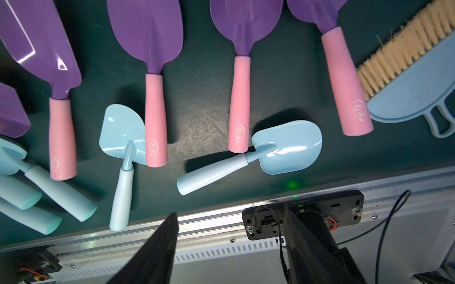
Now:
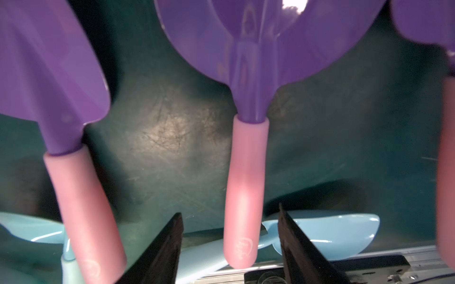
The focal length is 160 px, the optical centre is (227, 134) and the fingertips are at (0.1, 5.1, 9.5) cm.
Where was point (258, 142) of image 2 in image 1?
[246, 65]
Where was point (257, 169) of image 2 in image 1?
[246, 80]
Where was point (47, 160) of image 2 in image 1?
[146, 75]
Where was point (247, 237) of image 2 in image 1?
[241, 124]
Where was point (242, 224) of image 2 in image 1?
[238, 116]
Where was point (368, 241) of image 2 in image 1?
[317, 151]
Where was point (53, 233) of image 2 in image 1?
[120, 147]
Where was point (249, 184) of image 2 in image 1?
[242, 87]
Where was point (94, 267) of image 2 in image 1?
[155, 145]
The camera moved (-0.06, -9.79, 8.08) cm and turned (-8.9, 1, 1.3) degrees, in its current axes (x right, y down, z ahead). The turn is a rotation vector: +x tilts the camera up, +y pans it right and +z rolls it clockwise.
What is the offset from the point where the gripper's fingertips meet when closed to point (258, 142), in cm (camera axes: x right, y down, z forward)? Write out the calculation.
Same point in image 1: (246, 65)
Lens distortion: small, but non-square pixels can throw off triangulation
Depth ≈ 7.7 cm
Right of the camera = (x − centre x) × depth ÷ focal length = (258 − 227) × 7.7 ÷ 160 = 1.5 cm
Down from the camera = (y − centre y) × depth ÷ focal length = (142 − 134) × 7.7 ÷ 160 = 0.4 cm
From the fingertips = (right, down, depth) − fingertips = (1.5, 0.4, 7.7) − (0.1, 5.1, 9.5) = (1.4, -4.7, -1.8) cm
Between the fingers? no
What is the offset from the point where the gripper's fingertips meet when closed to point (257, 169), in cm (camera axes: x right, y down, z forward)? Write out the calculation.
Same point in image 1: (246, 80)
Lens distortion: small, but non-square pixels can throw off triangulation
Depth ≈ 8.2 cm
Right of the camera = (x − centre x) × depth ÷ focal length = (257 − 227) × 8.2 ÷ 160 = 1.5 cm
Down from the camera = (y − centre y) × depth ÷ focal length = (169 − 134) × 8.2 ÷ 160 = 1.8 cm
From the fingertips = (right, down, depth) − fingertips = (1.5, 1.8, 8.2) − (0.1, 5.1, 9.5) = (1.4, -3.3, -1.3) cm
Between the fingers? no
